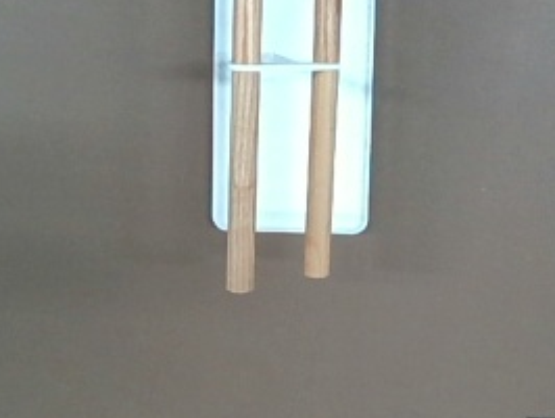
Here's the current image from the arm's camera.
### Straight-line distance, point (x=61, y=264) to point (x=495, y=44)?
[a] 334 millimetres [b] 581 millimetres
a

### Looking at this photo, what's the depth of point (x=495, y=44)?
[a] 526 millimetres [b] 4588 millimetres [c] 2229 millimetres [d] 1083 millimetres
a

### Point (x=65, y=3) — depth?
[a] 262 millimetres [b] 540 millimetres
b

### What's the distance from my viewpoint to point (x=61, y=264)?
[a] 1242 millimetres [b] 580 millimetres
b

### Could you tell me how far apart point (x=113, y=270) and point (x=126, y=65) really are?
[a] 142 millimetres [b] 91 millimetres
a

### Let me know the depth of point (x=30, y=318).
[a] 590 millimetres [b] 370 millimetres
a

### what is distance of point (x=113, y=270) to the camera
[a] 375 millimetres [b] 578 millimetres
b

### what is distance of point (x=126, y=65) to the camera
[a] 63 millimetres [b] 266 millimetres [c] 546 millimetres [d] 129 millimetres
c

